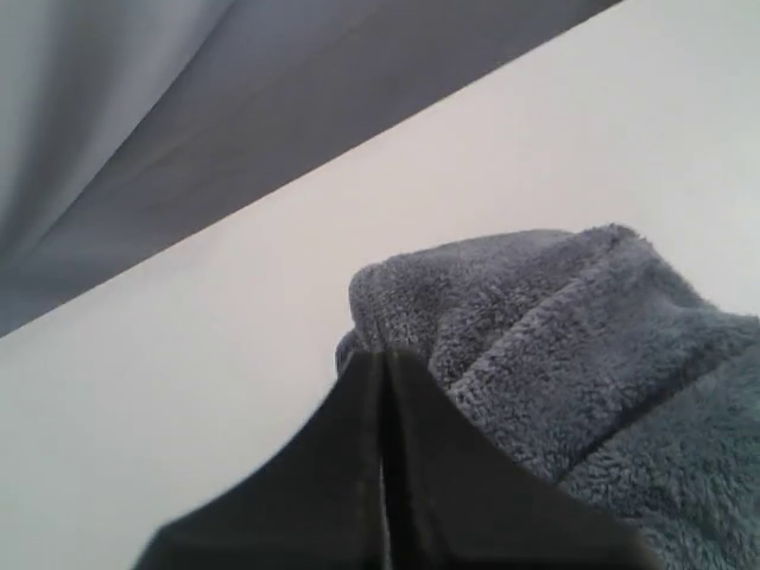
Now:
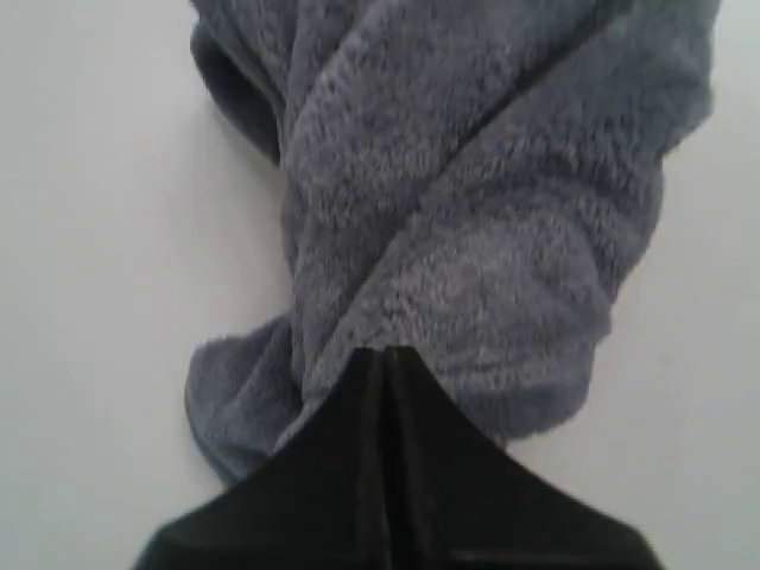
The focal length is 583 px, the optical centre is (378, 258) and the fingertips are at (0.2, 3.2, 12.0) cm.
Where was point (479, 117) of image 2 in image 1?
[588, 443]
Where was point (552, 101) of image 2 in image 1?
[652, 438]
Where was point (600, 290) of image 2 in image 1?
out of view
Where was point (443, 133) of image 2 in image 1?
[556, 452]
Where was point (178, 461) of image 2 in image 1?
out of view
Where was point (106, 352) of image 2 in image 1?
out of view
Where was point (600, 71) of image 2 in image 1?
[694, 417]
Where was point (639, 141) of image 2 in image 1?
[737, 487]
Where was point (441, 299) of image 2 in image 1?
out of view
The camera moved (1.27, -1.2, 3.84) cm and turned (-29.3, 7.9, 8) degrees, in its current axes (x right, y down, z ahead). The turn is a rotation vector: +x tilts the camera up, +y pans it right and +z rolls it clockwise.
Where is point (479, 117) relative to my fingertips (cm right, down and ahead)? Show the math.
In image 1: (588, 443)
Lens distortion: small, but there's too little parallax to triangulate reliably
Estimated depth ~ 16.5 cm
Right of the camera = (x - centre x) * depth / focal length = (479 - 378) * 16.5 / 583 = 2.9 cm
Down from the camera = (y - centre y) * depth / focal length = (117 - 258) * 16.5 / 583 = -4.0 cm
From the fingertips = (right, down, depth) - fingertips = (2.9, -4.0, 16.5) - (0.2, 3.2, 12.0) = (2.7, -7.2, 4.5) cm
Between the fingers? no
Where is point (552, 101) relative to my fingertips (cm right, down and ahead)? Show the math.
In image 1: (652, 438)
Lens distortion: small
Without the rotation = (652, 438) rotated by (29.3, -7.9, -8) degrees = (557, 99)
Shift in x = 557 - 552 = 5 px, too small to triangulate
Estimated depth ~ 16.1 cm
Right of the camera = (x - centre x) * depth / focal length = (552 - 378) * 16.1 / 583 = 4.8 cm
Down from the camera = (y - centre y) * depth / focal length = (101 - 258) * 16.1 / 583 = -4.3 cm
From the fingertips = (right, down, depth) - fingertips = (4.8, -4.3, 16.1) - (0.2, 3.2, 12.0) = (4.6, -7.5, 4.1) cm
Between the fingers? no
